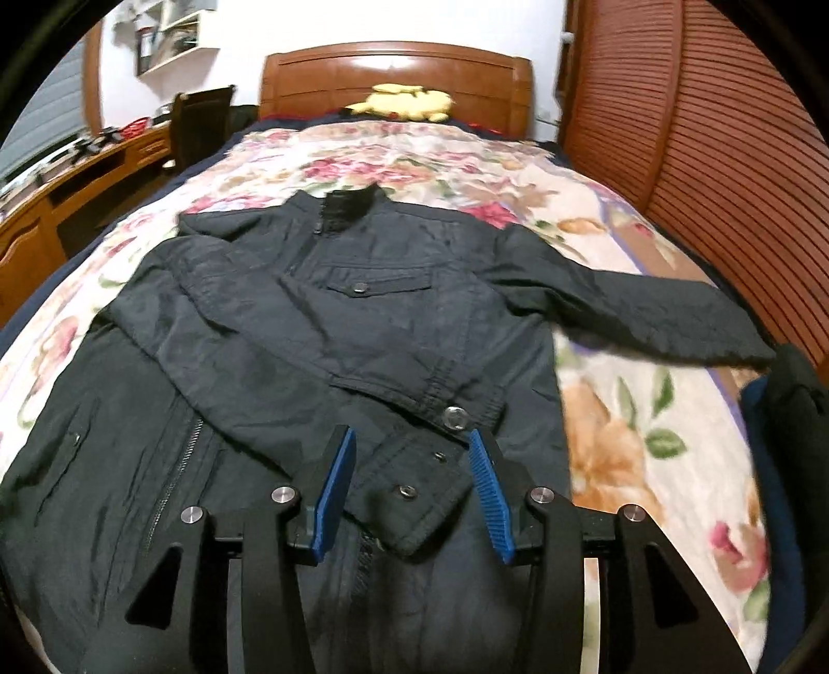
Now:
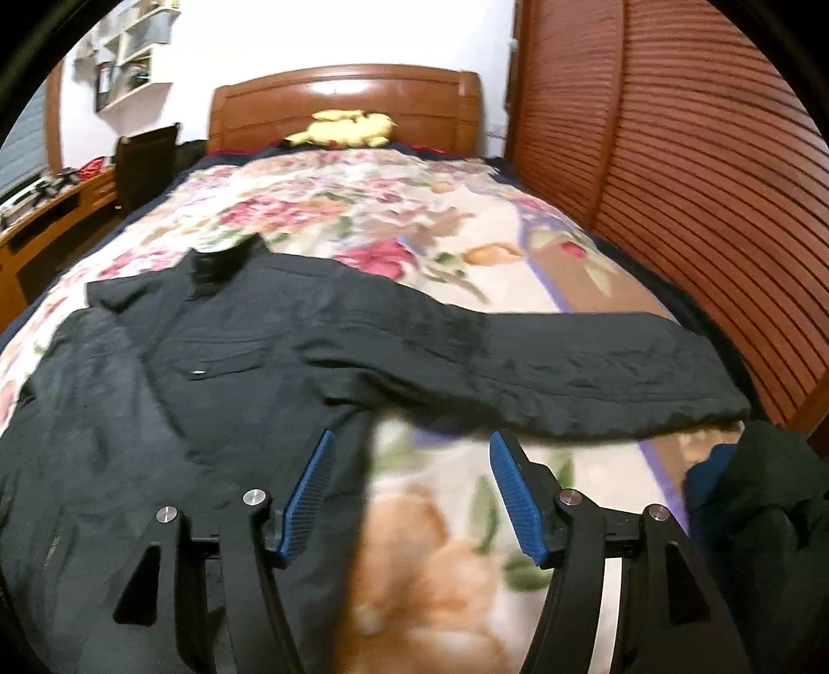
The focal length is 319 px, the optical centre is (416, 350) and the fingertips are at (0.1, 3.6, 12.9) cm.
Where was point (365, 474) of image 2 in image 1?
[554, 367]
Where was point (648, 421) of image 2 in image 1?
[713, 353]
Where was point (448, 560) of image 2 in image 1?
[614, 433]
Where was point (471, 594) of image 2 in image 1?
[633, 457]
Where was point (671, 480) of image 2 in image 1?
[730, 395]
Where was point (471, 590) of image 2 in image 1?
[632, 454]
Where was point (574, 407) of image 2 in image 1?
[669, 337]
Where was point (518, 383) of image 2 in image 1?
[633, 316]
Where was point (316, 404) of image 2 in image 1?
[507, 313]
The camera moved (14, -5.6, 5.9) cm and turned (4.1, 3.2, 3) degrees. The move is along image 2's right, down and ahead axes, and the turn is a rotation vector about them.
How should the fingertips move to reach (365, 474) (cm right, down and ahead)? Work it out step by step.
In image 1: (554, 367)
Lens distortion: too large to triangulate
Depth: about 21.0 cm
Right of the camera: about -3.5 cm
Down from the camera: about 8.7 cm
From the fingertips = (right, down, depth) - fingertips = (-3.5, 8.7, 21.0) - (0.1, 3.6, 12.9) = (-3.6, 5.1, 8.1) cm
Between the fingers? no
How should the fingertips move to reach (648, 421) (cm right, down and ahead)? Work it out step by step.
In image 1: (713, 353)
Lens distortion: too large to triangulate
Depth: about 22.1 cm
Right of the camera: about 20.5 cm
Down from the camera: about 6.3 cm
From the fingertips = (right, down, depth) - fingertips = (20.5, 6.3, 22.1) - (0.1, 3.6, 12.9) = (20.4, 2.7, 9.2) cm
Between the fingers? no
